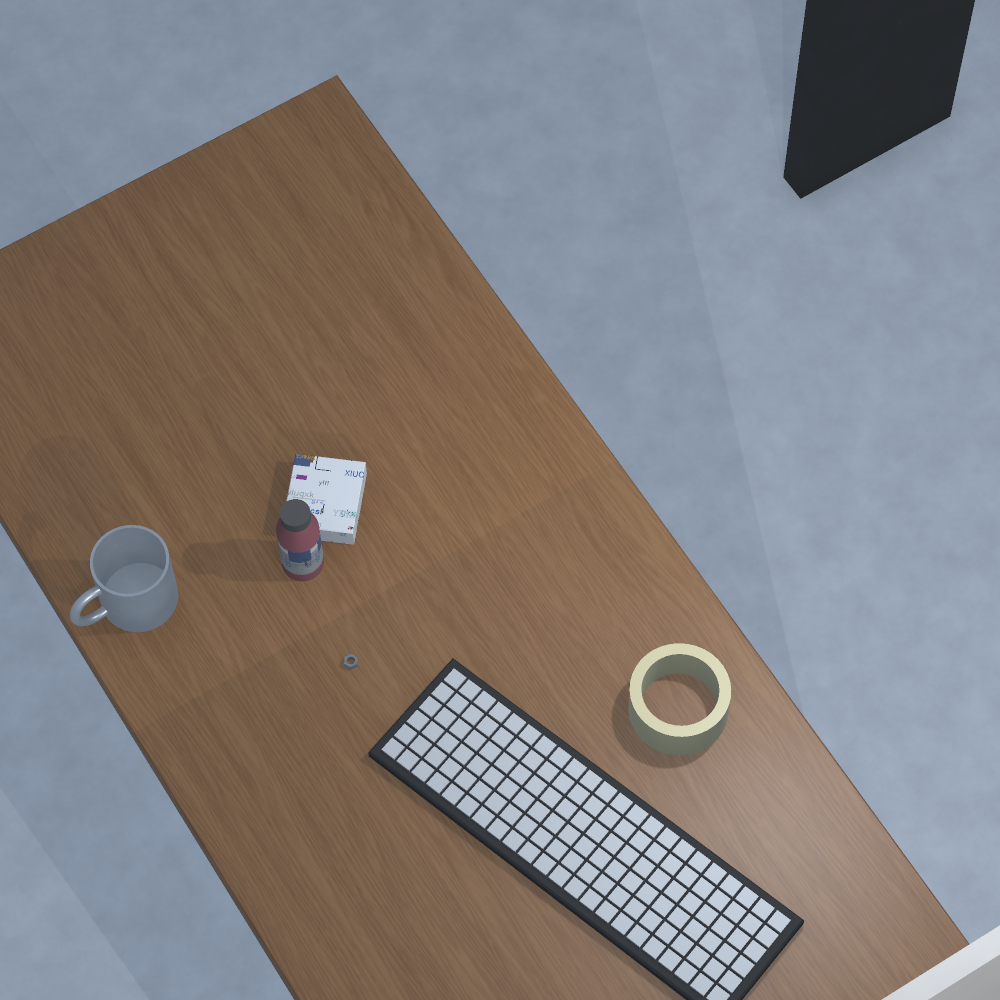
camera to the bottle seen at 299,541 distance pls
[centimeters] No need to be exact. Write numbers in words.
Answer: Three hundred centimetres.
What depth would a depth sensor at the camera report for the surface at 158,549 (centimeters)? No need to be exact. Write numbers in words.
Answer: Three hundred four centimetres.
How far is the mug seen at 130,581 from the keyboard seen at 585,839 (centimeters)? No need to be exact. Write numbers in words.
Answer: Fifty-four centimetres.
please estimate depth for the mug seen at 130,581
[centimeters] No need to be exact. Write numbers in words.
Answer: Three hundred eight centimetres.
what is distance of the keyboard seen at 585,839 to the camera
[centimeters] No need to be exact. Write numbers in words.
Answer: Two hundred ninety-three centimetres.
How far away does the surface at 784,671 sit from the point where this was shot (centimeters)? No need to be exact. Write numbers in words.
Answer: Four hundred four centimetres.
